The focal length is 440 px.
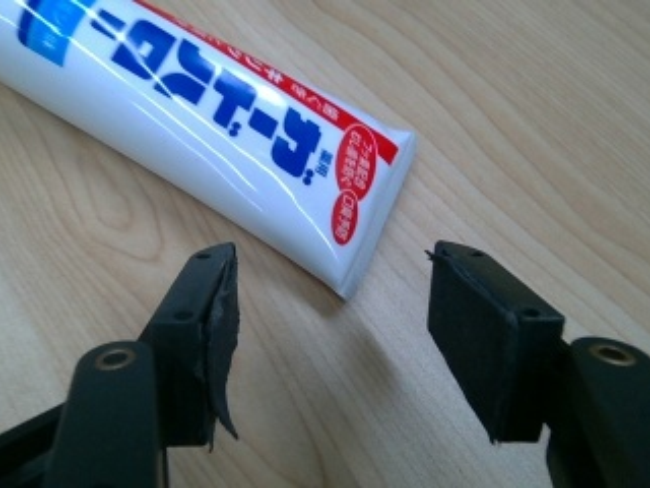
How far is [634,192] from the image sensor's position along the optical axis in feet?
0.55

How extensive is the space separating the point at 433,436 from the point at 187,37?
5.12 inches

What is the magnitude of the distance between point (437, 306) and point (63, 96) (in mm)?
113

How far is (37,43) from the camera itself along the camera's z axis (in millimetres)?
112

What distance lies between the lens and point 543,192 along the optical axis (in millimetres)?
161

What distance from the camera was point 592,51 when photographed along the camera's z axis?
0.650ft

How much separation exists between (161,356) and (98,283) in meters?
0.07

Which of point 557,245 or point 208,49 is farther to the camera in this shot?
point 557,245

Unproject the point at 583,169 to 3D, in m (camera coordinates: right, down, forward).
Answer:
(0.096, -0.027, 0.169)

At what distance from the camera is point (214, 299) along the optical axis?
0.08 m

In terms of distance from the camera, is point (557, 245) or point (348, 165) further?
point (557, 245)

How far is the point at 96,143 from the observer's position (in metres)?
0.14

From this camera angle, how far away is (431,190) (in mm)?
153

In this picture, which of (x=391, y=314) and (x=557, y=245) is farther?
(x=557, y=245)

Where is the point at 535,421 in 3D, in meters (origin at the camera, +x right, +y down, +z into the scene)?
(0.035, 0.030, 0.076)

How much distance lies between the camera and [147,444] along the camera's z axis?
0.05 metres
